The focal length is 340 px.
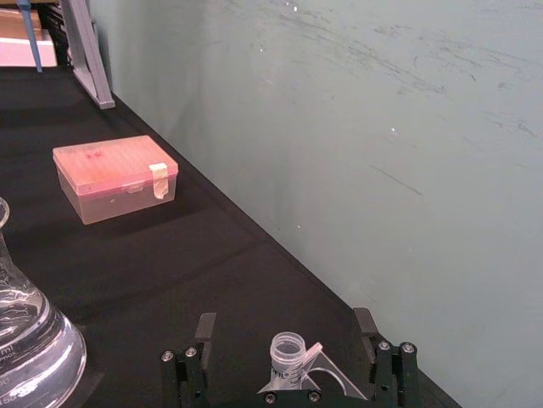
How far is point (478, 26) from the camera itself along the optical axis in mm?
488

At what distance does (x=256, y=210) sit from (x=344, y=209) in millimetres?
318

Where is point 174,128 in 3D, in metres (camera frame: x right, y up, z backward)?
(-0.349, 0.276, -1.215)

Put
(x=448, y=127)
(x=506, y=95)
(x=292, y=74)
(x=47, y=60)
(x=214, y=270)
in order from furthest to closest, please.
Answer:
(x=47, y=60)
(x=292, y=74)
(x=448, y=127)
(x=506, y=95)
(x=214, y=270)

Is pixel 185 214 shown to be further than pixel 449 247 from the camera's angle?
No

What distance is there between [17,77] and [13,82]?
0.076 feet

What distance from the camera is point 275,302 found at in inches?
13.71

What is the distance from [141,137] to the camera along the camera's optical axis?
1.418 feet

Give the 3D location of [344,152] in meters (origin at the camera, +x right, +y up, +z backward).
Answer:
(0.162, 0.113, -0.724)

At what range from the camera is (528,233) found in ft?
1.715

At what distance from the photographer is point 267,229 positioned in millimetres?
1005

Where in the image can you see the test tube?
(288,350)

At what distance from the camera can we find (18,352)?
19.0 cm

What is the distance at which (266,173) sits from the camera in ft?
3.040

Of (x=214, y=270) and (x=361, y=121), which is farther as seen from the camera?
(x=361, y=121)

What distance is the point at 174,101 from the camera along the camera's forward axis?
1154 mm

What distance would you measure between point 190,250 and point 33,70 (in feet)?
1.832

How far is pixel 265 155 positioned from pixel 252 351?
663mm
